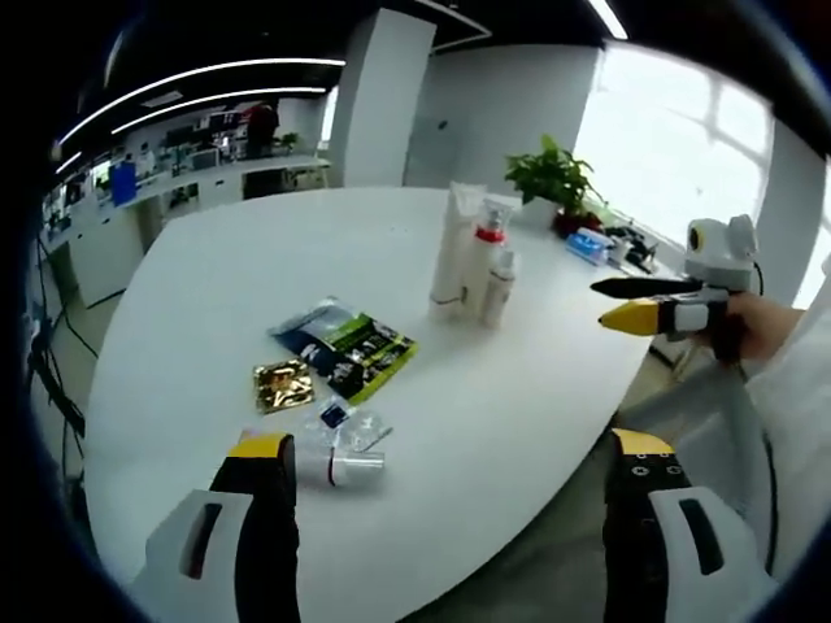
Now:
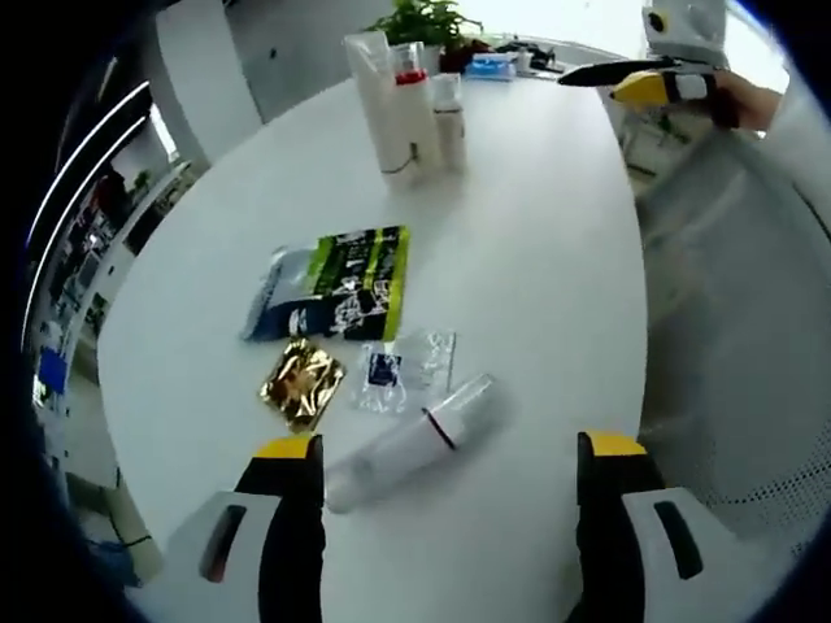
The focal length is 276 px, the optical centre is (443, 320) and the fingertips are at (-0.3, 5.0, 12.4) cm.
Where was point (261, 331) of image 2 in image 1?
[285, 338]
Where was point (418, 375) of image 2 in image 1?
[349, 435]
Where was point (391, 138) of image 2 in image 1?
[450, 275]
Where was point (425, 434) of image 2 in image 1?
[322, 464]
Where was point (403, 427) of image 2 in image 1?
[314, 449]
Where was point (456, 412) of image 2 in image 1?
[346, 465]
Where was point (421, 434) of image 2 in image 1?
[320, 464]
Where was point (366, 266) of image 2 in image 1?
[374, 353]
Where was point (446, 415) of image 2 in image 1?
[339, 463]
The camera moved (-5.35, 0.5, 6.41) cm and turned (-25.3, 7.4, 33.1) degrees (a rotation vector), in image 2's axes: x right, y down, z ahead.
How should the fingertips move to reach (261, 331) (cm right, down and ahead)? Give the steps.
In image 1: (285, 338)
Lens distortion: too large to triangulate
Estimated depth ≈ 20.6 cm
Right of the camera ≈ -16.1 cm
Down from the camera ≈ 1.0 cm
From the fingertips = (right, down, depth) - fingertips = (-16.1, 1.0, 20.6) - (-0.3, 5.0, 12.4) = (-15.8, -4.0, 8.2) cm
Between the fingers? no
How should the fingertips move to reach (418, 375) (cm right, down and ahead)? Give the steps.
In image 1: (349, 435)
Lens distortion: small
Without the rotation = (349, 435) rotated by (25.3, -7.4, -33.1) degrees = (363, 354)
Parallax in x = 363 - 418 = -55 px
Pixels from centre = 363 - 443 = -80 px
Depth = (focal length · move right - pixels from centre · move ahead) / parallax = (276 · (-5.35) - (-80) · 6.41) / (-55) = (-1476.6 - (-512.8)) / (-55) = -963.8 / (-55) = 17.5 cm
Right of the camera = (x - centre x) · depth / focal length = (418 - 443) · 17.5 / 276 = -1.6 cm
Down from the camera = (y - centre y) · depth / focal length = (375 - 320) · 17.5 / 276 = 3.5 cm
From the fingertips = (right, down, depth) - fingertips = (-1.6, 3.5, 17.5) - (-0.3, 5.0, 12.4) = (-1.3, -1.5, 5.1) cm
Between the fingers? no
